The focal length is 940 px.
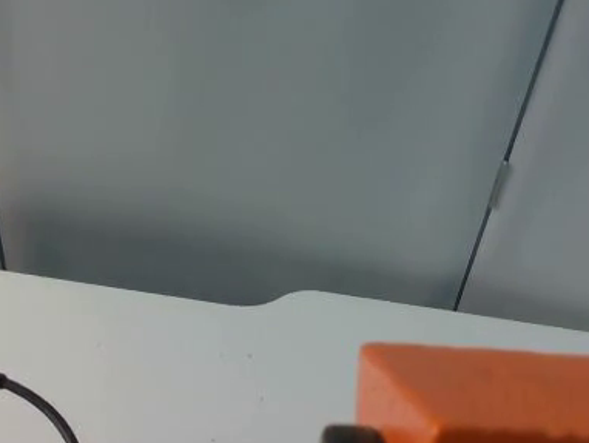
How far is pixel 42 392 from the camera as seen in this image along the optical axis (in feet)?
2.193

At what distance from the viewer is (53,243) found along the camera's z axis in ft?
2.647

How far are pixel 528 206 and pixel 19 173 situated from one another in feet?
1.311

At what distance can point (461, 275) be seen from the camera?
0.768m

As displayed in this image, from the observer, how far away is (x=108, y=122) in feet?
2.321

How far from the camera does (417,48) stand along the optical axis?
63.1 cm

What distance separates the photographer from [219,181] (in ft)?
2.408

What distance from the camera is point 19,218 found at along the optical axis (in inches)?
31.17

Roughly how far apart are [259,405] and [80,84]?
27.0 centimetres

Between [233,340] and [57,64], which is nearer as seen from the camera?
[57,64]

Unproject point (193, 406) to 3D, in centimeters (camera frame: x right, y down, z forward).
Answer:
(-7.3, 13.5, 67.6)

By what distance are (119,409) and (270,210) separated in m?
0.198

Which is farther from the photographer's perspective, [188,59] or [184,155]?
[184,155]

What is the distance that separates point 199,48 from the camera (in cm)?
65.2

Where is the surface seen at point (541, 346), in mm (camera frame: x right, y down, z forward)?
(194, 99, 763)

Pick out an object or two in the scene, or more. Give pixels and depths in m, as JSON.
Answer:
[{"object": "grey partition wall", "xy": [233, 62], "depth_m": 0.656}]

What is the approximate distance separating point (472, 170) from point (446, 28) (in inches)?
4.75

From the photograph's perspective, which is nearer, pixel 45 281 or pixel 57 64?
pixel 57 64
